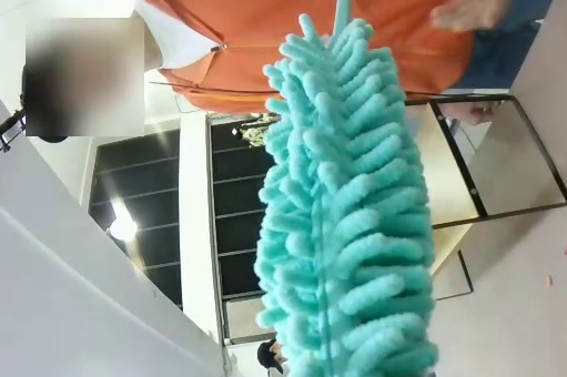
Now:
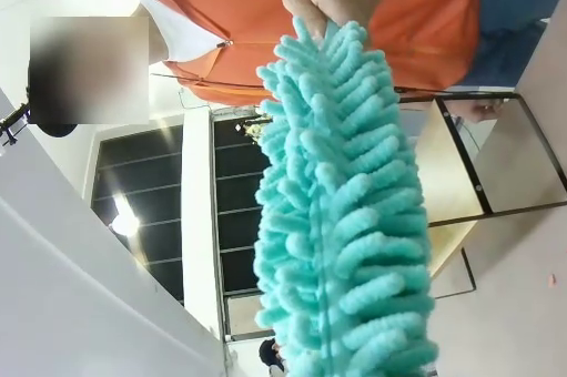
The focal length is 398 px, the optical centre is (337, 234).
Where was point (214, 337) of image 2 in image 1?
[213, 341]
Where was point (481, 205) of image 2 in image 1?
[476, 208]
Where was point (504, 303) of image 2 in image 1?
[501, 304]
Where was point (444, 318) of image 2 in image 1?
[443, 320]
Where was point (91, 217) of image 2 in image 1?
[89, 222]
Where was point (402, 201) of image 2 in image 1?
moved
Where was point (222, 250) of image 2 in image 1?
[220, 253]
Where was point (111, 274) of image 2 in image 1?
[109, 279]
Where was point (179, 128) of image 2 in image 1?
[175, 132]
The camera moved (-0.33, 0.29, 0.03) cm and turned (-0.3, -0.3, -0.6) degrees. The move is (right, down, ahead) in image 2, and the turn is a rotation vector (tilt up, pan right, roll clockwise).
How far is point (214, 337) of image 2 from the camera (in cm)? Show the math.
Same point in image 1: (213, 341)
Lens distortion: too large to triangulate
Depth by eye ~ 543.7 cm
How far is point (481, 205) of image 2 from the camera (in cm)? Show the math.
Same point in image 1: (476, 208)
Lens distortion: too large to triangulate
Depth by eye ~ 48.0 cm
